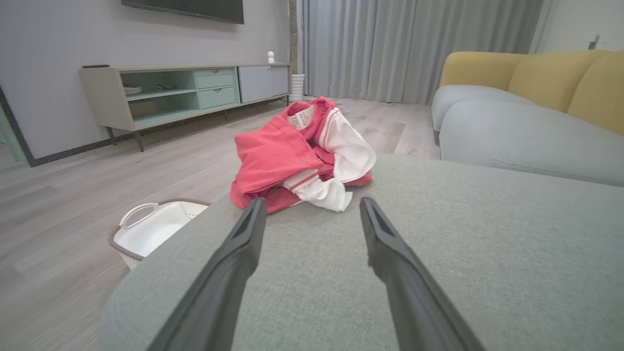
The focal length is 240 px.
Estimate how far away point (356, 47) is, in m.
3.439
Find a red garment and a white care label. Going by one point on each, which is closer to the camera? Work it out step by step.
Red garment: at (278, 154), depth ≈ 31.8 cm
White care label: at (300, 120), depth ≈ 36.6 cm
Comparison: 31.8 < 36.6
Answer: red garment
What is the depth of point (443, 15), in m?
2.894
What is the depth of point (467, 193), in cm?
32.9
